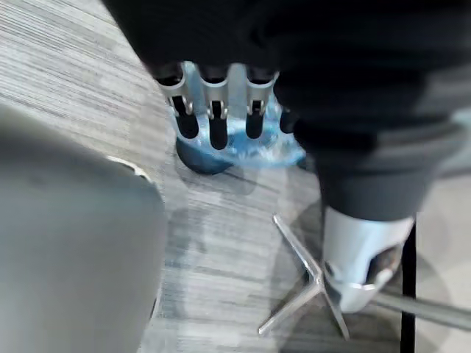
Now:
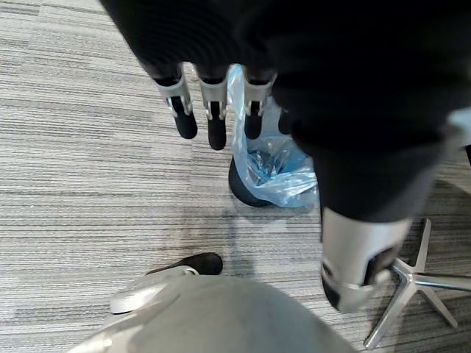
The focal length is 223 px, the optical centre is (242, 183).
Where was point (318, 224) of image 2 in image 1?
[252, 209]
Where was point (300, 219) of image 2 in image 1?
[236, 198]
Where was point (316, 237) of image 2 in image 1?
[245, 219]
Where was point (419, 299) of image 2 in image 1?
[320, 303]
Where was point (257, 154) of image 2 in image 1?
hidden
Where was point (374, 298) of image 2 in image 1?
[281, 291]
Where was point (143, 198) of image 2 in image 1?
[76, 123]
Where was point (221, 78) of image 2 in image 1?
on the gripper
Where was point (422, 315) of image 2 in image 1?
[319, 318]
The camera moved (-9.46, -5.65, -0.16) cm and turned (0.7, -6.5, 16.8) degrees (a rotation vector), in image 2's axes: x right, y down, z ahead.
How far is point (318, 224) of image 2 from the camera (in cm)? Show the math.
In image 1: (252, 209)
Lens distortion: small
With the camera's turn undone = (252, 209) rotated by (-0.7, 6.5, -16.8) degrees = (285, 204)
Disparity in x = 285 - 318 = -33 px
Pixels from centre = 285 - 242 = 43 px
Depth = (focal length * move right - pixels from centre * move ahead) / disparity = (223 * (-9.46) - 43 * (-0.16)) / (-33) = (-2109.58 - (-6.88)) / (-33) = -2102.7 / (-33) = 63.7 cm
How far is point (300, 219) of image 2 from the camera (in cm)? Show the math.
In image 1: (236, 198)
Lens distortion: small
With the camera's turn undone = (236, 198) rotated by (-0.7, 6.5, -16.8) degrees = (266, 198)
Disparity in x = 266 - 300 = -34 px
Pixels from centre = 266 - 242 = 24 px
Depth = (focal length * move right - pixels from centre * move ahead) / disparity = (223 * (-9.46) - 24 * (-0.16)) / (-34) = (-2109.58 - (-3.84)) / (-34) = -2105.74 / (-34) = 61.9 cm
